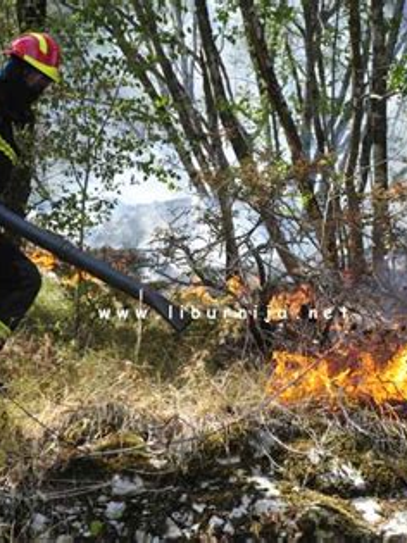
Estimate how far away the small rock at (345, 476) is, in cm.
429.7
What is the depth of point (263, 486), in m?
4.145
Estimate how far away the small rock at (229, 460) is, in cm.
430.9
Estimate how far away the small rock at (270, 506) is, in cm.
398.0
